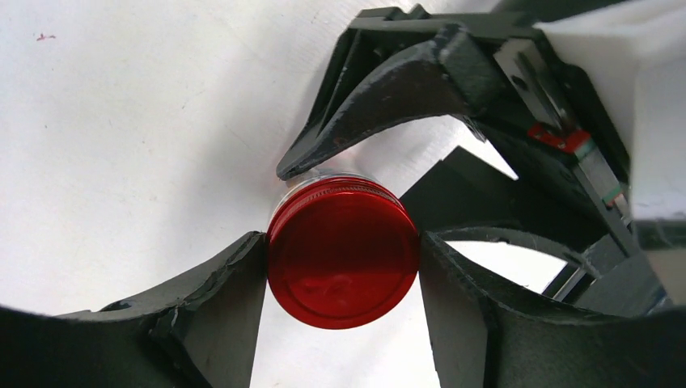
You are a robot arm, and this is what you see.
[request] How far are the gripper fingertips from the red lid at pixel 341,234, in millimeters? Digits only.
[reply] 20
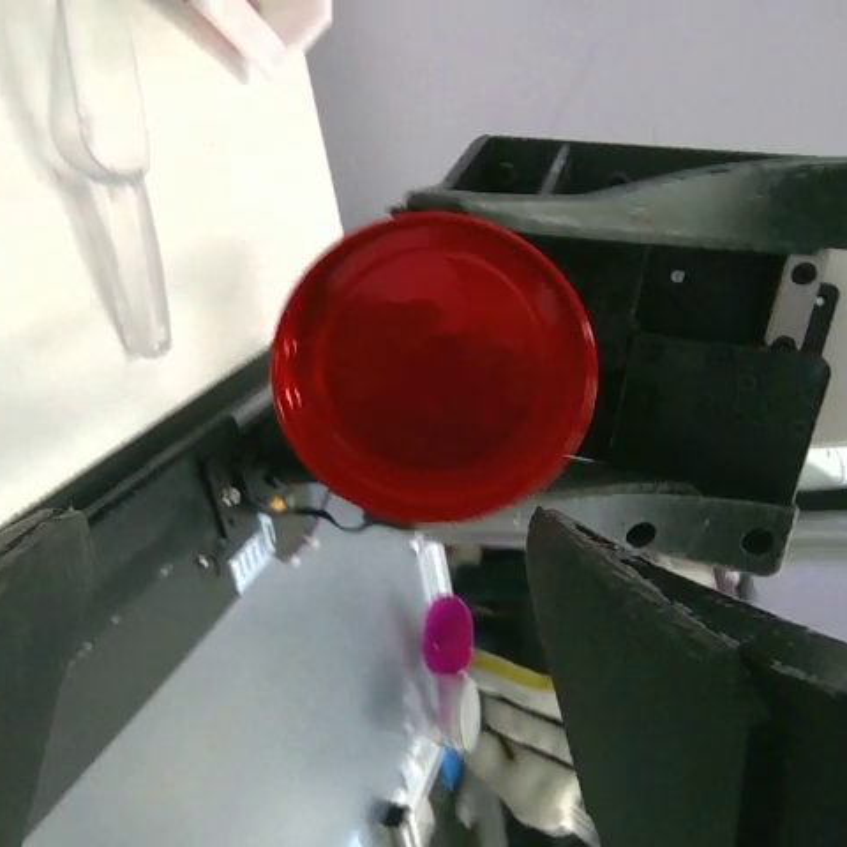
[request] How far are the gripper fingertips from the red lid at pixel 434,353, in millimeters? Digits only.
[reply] 49
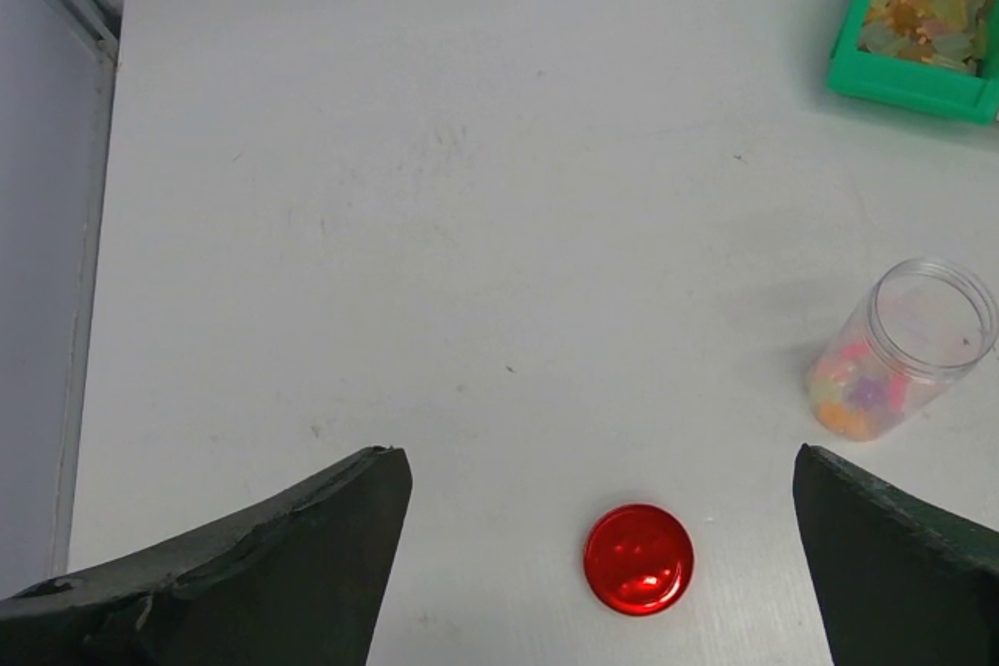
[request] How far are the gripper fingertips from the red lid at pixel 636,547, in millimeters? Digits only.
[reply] 260
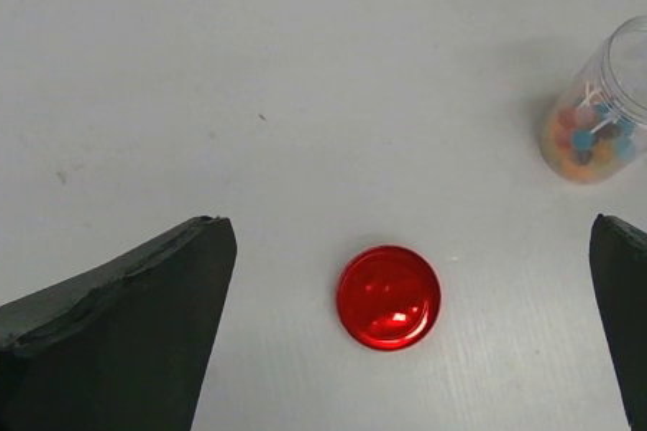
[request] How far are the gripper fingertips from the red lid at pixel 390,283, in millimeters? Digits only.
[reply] 253
